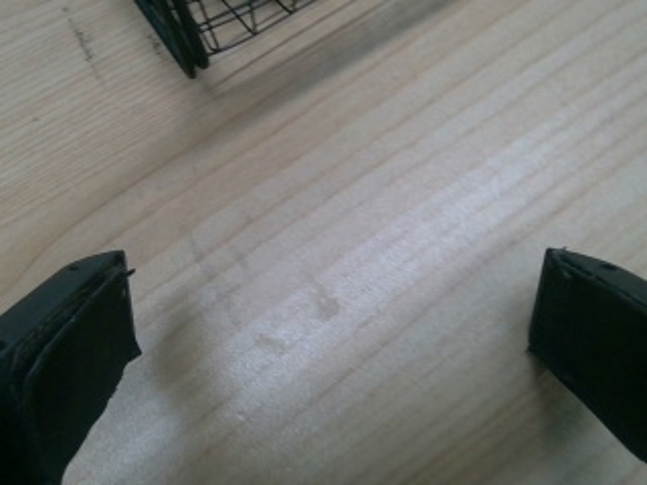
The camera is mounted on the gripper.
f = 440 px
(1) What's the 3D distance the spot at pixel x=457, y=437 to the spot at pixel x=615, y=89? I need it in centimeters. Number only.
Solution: 10.2
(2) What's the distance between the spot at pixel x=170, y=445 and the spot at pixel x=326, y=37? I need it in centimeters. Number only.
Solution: 12.3
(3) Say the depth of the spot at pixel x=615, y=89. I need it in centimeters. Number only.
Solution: 12.6
